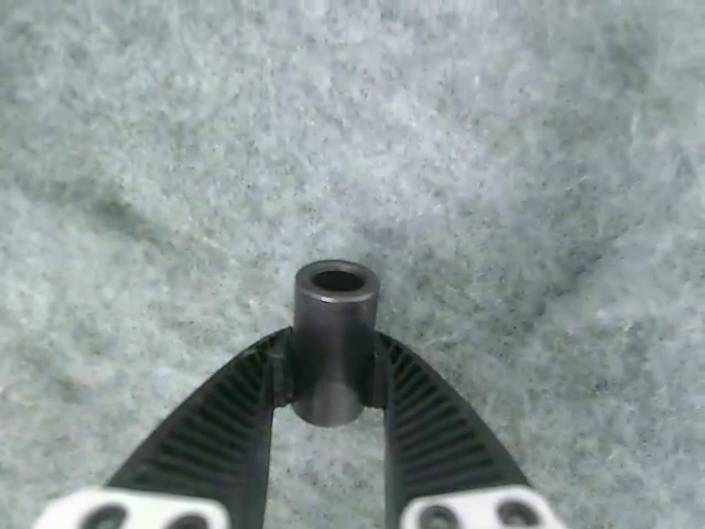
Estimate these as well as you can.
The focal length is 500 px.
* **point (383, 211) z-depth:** 0.141m
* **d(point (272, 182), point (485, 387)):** 0.085m
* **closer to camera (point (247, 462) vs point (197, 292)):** Point (247, 462)
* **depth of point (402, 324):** 0.143m
